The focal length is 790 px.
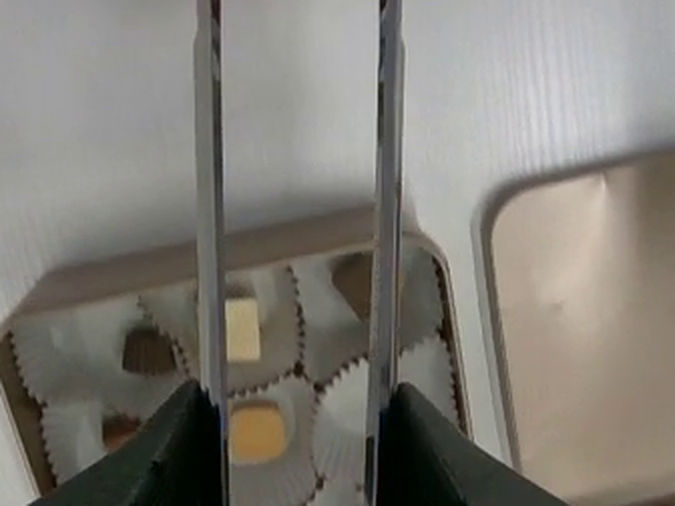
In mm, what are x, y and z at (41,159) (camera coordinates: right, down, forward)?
(-128, -40, 339)

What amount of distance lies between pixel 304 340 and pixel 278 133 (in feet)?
0.30

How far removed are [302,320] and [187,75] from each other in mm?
115

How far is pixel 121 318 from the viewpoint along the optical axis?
1.136 feet

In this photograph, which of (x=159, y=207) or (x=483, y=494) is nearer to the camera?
(x=483, y=494)

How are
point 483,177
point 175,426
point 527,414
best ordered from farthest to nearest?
point 527,414
point 483,177
point 175,426

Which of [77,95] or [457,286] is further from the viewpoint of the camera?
[457,286]

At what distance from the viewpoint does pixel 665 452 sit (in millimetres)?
407

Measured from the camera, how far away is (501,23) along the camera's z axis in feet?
1.14

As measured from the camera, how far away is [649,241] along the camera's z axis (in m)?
0.38

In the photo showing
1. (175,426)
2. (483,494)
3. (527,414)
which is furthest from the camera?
(527,414)

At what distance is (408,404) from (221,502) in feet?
0.12

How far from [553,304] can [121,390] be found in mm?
205

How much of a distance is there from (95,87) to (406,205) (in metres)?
0.14

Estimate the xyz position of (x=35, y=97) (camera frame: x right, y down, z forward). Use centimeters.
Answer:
(-12.7, -6.5, 33.3)

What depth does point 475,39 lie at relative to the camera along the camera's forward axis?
346mm

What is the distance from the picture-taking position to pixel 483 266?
1.219 ft

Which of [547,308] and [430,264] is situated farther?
[547,308]

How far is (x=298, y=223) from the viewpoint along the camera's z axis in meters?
0.35

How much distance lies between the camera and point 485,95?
353 mm

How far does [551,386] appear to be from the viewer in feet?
1.28

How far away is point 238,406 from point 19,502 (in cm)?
13.0

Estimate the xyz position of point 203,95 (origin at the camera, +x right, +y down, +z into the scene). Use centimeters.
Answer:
(-5.7, -6.6, 33.8)
